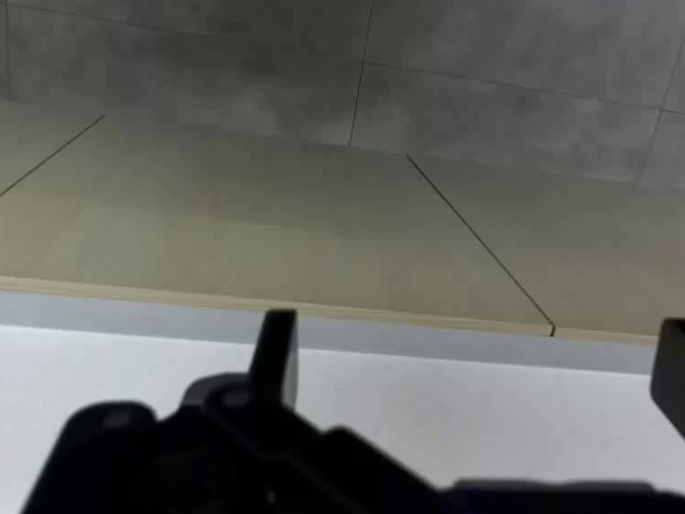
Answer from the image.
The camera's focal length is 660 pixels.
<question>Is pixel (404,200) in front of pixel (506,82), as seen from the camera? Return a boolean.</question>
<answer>True</answer>
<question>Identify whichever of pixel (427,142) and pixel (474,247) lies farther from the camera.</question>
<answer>Pixel (427,142).</answer>
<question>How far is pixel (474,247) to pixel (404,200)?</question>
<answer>Approximately 138 millimeters.</answer>
